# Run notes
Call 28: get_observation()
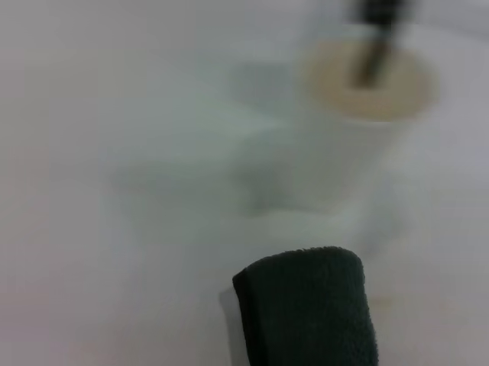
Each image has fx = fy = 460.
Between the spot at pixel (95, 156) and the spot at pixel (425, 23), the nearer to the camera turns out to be the spot at pixel (95, 156).
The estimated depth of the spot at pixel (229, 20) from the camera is 15.9 in.
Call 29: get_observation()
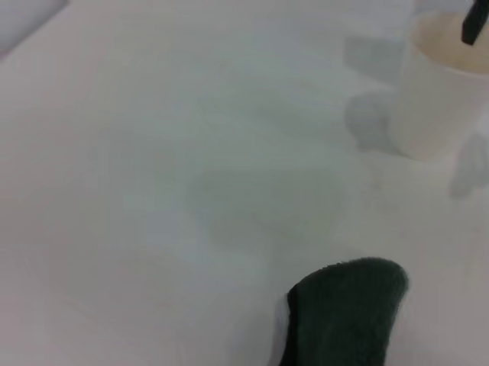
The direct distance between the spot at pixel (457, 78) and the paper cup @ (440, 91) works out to 0.6 in.
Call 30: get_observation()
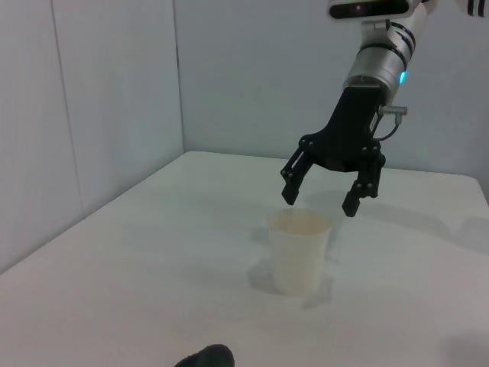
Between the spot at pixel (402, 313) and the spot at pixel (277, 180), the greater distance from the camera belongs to the spot at pixel (277, 180).
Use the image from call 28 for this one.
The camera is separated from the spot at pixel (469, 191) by 11.7 in.
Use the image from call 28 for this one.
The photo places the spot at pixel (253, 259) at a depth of 10.0 in.
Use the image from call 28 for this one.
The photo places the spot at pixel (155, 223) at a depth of 10.4 in.
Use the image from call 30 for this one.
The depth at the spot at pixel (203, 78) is 38.8 in.
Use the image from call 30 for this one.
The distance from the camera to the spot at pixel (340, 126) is 19.6 in.
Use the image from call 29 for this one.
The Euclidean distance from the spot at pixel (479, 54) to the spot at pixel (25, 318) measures 12.3 in.
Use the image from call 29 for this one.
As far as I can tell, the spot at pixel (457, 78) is 10.7 in from the camera.
